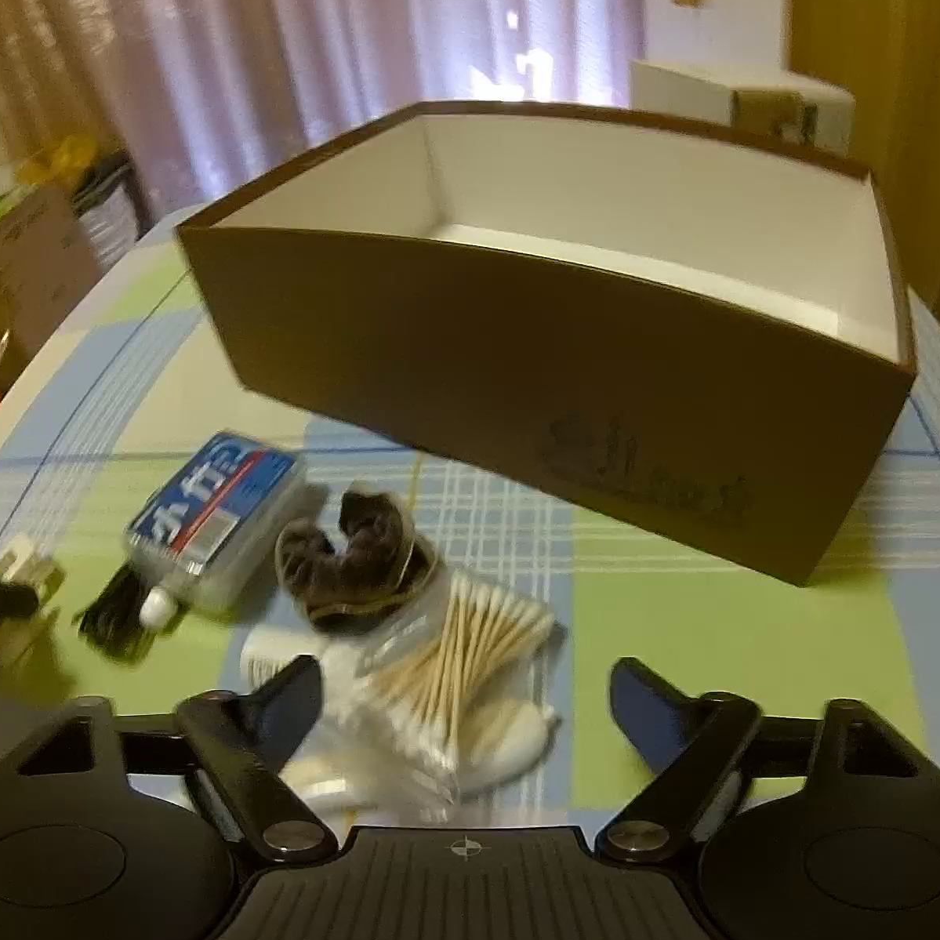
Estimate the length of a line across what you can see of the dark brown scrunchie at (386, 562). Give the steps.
True size ≈ 5.5 cm
Opposite edges: (294, 597), (411, 520)
Size in the image = √((411 − 294)² + (597 − 520)²) = 140 px
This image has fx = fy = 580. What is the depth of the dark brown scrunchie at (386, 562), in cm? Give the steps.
Depth = focal length × true size ÷ size in the image = 580 × 5.5 ÷ 140 = 22.8 cm
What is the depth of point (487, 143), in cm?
37.1
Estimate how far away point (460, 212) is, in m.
0.43
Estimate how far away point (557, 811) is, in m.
0.17
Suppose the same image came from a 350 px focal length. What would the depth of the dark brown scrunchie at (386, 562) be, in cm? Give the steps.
Depth = focal length × true size ÷ size in the image = 350 × 5.5 ÷ 140 = 13.8 cm
